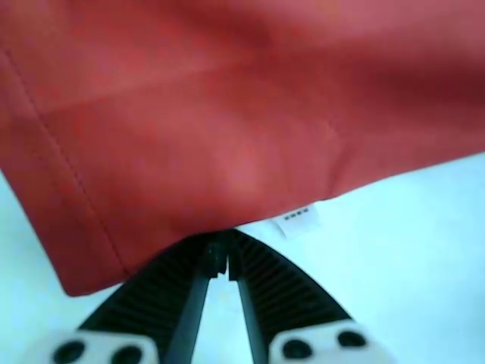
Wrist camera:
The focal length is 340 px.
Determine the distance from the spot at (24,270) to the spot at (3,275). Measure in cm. about 0.8 centimetres
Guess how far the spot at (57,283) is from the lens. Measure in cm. about 12.5 centimetres
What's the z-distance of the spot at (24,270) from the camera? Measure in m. about 0.121 metres
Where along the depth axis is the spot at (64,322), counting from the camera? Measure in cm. about 13.0 centimetres
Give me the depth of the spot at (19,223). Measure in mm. about 116 millimetres
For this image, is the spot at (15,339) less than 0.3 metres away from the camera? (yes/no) yes
